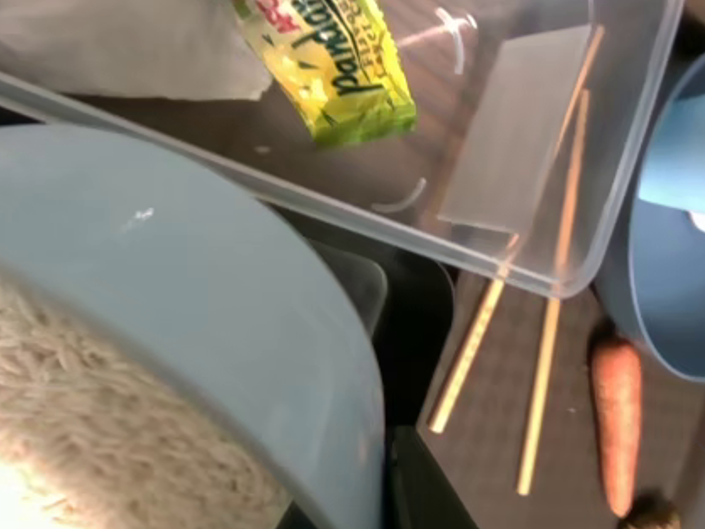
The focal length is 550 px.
Operator: How much extra distance from the camera does pixel column 629, row 359 have compared with pixel column 560, row 95? Answer in inches.
Robot: About 4.4 inches.
Operator: How much extra distance from the camera does pixel column 508, row 389 have compared with pixel column 90, row 237? Answer in inches.
Robot: About 10.0 inches.
Operator: How much extra distance from the camera does pixel column 673, row 321 have compared with pixel column 218, row 66? Answer in inches.
Robot: About 6.2 inches.
Operator: Camera distance of pixel column 362, row 502? Answer in inches.
Robot: About 2.7 inches.
Operator: What's the straight distance from pixel column 629, row 359 over to pixel column 673, row 321? Answer in inches.
Robot: About 2.3 inches.
